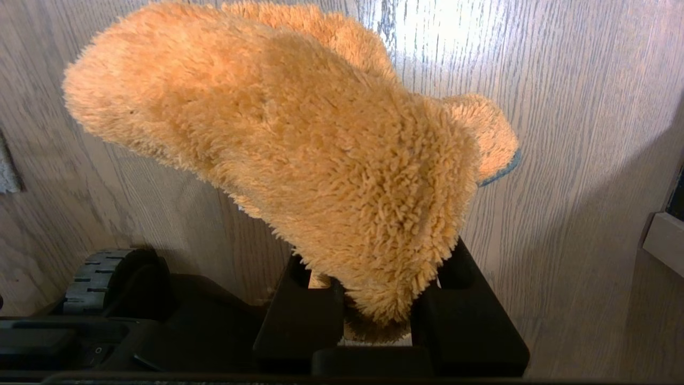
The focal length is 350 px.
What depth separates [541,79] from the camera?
1.374 ft

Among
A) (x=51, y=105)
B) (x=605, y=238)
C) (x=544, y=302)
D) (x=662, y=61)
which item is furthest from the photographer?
(x=544, y=302)

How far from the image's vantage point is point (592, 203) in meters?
0.477

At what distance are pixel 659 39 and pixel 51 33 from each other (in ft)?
2.359

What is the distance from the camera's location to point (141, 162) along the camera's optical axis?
1.546 feet

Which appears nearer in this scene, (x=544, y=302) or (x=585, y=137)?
(x=585, y=137)

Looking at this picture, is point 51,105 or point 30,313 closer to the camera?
point 51,105

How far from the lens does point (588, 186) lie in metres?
0.467

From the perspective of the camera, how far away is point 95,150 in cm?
46.6

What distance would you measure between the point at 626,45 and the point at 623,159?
14.7 centimetres

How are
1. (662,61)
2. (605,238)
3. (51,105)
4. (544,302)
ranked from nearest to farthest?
(662,61) → (51,105) → (605,238) → (544,302)

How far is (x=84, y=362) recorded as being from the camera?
34.0 cm

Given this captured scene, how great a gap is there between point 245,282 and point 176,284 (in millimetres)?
109

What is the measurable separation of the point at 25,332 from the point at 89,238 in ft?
0.644

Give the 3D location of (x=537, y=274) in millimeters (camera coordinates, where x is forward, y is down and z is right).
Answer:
(529, 138, 314)

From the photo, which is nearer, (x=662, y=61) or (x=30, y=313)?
(x=662, y=61)

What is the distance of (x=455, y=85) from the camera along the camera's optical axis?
1.396ft

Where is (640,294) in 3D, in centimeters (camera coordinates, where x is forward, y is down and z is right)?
(53.5, 17.6, 48.8)

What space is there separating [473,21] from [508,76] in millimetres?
80

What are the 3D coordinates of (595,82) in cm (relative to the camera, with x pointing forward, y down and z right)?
(41.4, -12.8, 31.7)

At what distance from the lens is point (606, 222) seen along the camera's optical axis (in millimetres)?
488

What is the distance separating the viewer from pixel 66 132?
0.458 meters

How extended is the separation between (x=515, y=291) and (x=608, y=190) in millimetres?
201
